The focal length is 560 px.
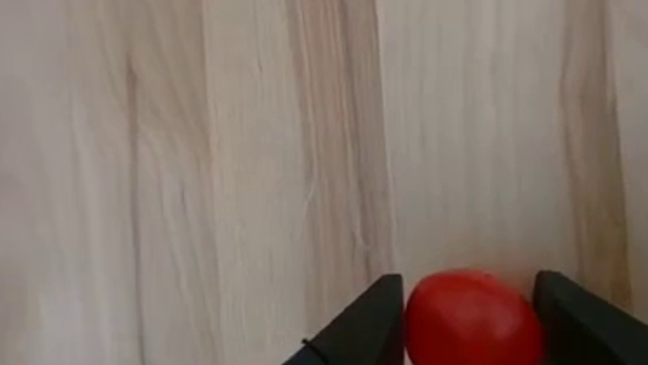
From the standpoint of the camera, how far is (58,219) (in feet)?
0.52

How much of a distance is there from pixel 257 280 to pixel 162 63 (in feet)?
0.18

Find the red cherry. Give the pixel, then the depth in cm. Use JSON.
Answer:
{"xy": [469, 336], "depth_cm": 8.9}

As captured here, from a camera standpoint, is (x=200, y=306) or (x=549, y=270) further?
(x=200, y=306)

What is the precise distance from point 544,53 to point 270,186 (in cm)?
6.2

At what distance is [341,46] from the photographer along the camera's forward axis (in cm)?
11.7

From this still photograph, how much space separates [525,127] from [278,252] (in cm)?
5.7

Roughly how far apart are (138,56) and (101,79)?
0.01 meters

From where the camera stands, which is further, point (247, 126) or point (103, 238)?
point (103, 238)

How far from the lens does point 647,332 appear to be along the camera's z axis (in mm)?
70

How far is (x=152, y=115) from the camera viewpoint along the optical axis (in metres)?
0.14

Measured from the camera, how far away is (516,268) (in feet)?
0.32

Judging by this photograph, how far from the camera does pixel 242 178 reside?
12.8cm

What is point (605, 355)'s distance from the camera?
0.222ft

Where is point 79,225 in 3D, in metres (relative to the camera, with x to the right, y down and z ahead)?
(-0.061, 0.011, 0.154)

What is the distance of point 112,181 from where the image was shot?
14.7 centimetres

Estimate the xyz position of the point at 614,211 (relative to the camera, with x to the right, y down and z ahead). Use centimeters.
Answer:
(4.9, 0.5, 8.8)

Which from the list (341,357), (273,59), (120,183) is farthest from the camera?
(120,183)
